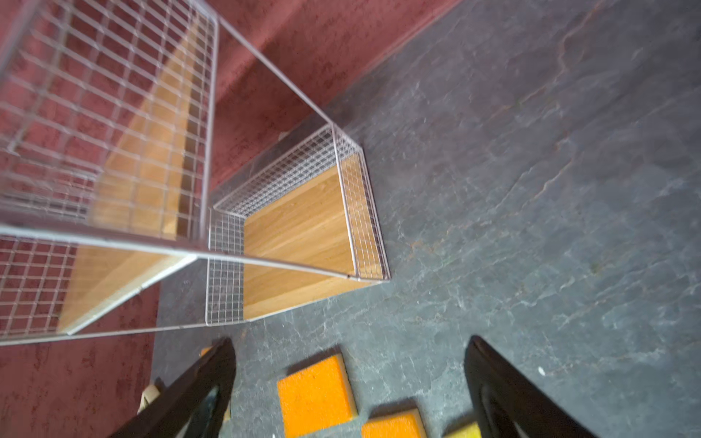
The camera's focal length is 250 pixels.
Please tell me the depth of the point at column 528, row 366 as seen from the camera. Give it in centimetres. 23 centimetres
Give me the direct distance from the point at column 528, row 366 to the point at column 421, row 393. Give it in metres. 0.11 metres
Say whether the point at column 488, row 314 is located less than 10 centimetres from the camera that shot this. no
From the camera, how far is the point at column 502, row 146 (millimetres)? 283 millimetres
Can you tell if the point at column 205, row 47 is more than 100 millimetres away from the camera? yes
